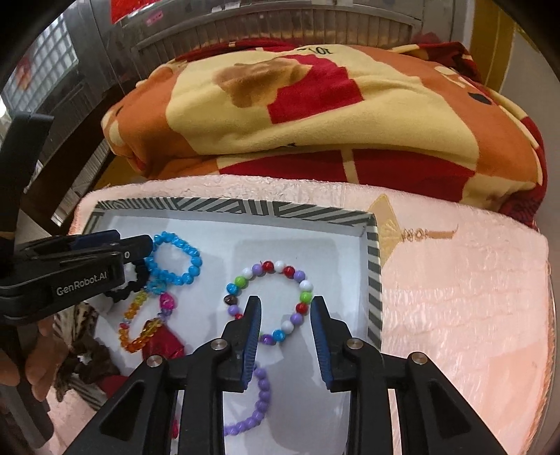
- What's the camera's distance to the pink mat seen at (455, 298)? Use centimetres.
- Depth: 15.5 cm.
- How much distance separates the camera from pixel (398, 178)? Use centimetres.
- Depth: 18.4 cm.
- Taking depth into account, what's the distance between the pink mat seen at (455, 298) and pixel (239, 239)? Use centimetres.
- Roughly 21.7 cm.
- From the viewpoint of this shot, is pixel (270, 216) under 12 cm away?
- Nope.
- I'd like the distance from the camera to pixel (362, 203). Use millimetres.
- 185 mm from the camera.
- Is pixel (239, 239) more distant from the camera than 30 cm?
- Nope.
